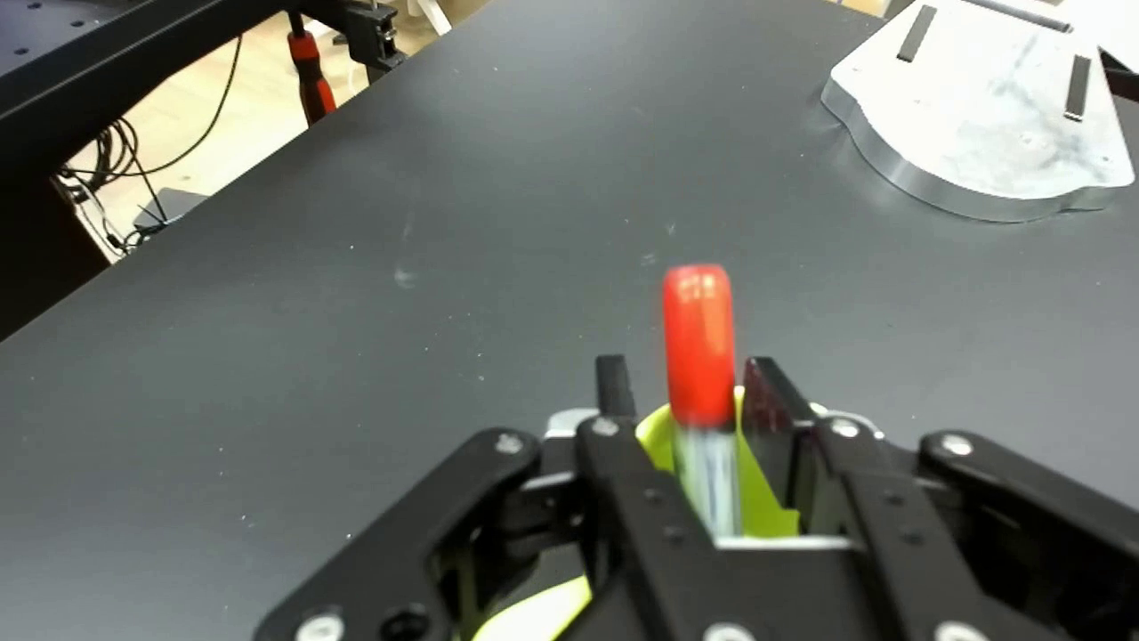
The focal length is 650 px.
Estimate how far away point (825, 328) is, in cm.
33.3
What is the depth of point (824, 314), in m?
0.339
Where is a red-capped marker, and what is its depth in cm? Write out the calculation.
Location: (698, 288)
Endpoints: (670, 401), (733, 399)
Apparent span = sqrt((733 - 670)**2 + (401 - 399)**2) = 63 px
Actual span ~ 1.6 cm
Distance = focal length * actual span / apparent span = 650 * 1.6 / 63 = 16.5 cm
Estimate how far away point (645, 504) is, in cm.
9.5
